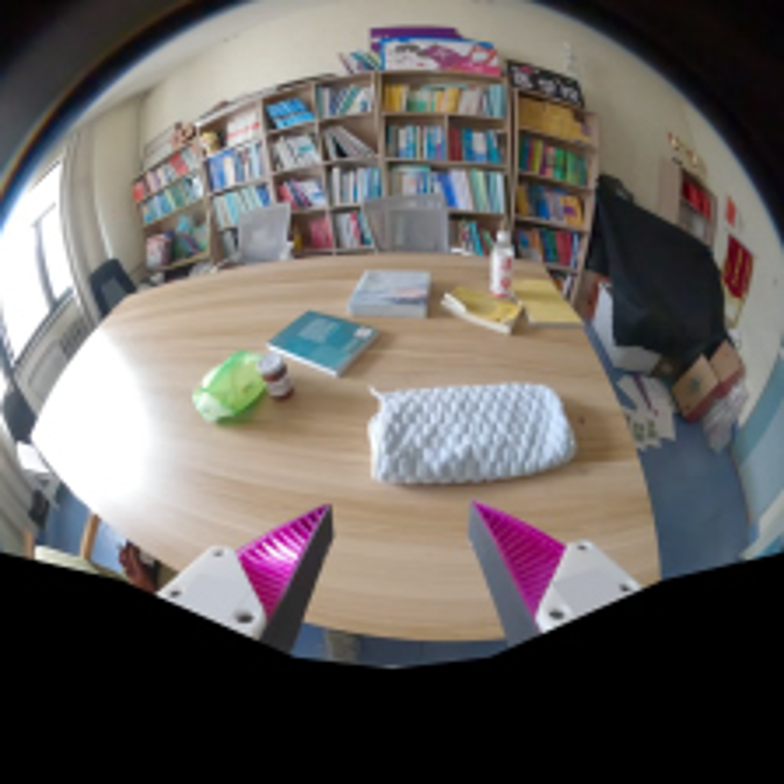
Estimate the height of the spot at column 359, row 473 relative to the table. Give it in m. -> about 0.000 meters
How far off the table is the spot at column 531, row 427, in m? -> about 0.032 meters
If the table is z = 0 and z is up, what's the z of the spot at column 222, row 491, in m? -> about 0.000 meters
